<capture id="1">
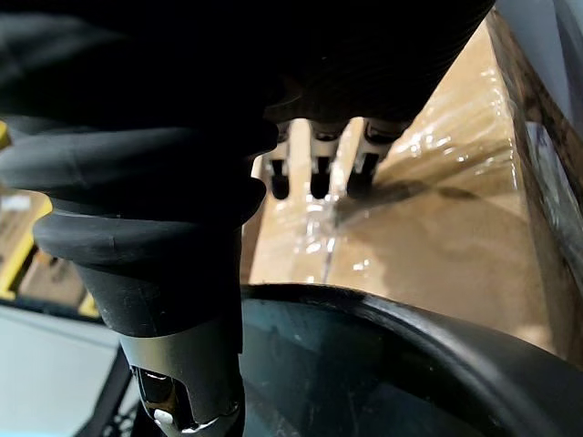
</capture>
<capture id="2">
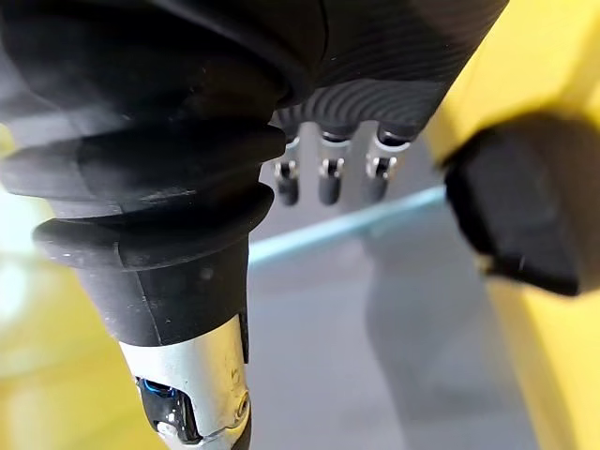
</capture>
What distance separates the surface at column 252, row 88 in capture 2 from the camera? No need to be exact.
54 millimetres
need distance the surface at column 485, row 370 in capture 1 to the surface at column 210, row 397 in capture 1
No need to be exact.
73 millimetres
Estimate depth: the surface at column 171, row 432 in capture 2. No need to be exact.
81 millimetres
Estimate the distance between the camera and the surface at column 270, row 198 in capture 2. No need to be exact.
74 millimetres
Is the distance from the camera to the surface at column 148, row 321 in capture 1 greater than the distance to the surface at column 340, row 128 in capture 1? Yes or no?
no
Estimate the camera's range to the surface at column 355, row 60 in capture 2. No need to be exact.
67 millimetres
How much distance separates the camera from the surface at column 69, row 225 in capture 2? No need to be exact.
58 millimetres
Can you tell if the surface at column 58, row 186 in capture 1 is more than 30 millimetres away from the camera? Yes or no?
yes
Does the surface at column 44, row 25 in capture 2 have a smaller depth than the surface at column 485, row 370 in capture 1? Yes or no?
yes
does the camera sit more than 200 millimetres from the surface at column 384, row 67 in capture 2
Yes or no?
no
